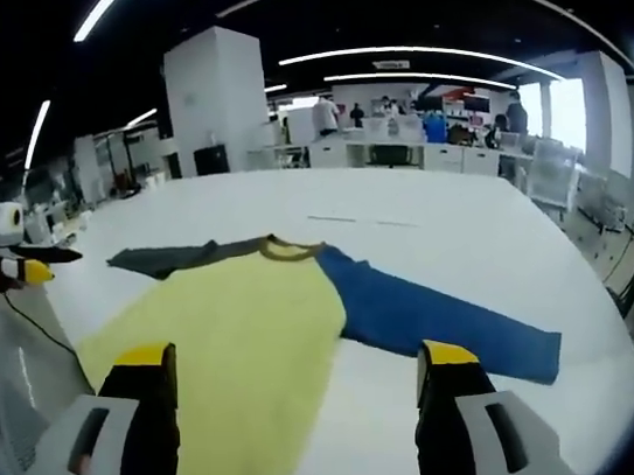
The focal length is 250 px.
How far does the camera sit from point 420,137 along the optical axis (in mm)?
2167

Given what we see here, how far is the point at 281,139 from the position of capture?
2672mm

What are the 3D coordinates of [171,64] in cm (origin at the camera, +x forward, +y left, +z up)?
(242.8, 202.0, 250.6)

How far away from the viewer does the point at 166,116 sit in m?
2.821

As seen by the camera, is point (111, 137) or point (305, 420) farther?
point (111, 137)

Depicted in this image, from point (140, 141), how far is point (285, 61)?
444.6cm

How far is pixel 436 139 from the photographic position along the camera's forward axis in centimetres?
211.3

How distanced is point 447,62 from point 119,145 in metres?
9.031

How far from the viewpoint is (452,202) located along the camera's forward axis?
647mm

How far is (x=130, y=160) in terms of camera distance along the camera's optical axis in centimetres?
513.5

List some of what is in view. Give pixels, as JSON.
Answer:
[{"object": "cable", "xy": [43, 328]}]

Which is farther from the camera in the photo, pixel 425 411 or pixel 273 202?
pixel 273 202

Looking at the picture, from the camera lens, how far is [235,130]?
275.6cm

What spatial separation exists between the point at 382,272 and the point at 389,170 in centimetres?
76.1

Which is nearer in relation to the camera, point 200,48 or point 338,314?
point 338,314

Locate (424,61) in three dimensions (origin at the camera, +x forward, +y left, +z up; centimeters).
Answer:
(462.7, -281.5, 440.5)

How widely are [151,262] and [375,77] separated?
7.167 meters

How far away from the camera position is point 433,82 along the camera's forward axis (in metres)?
5.293
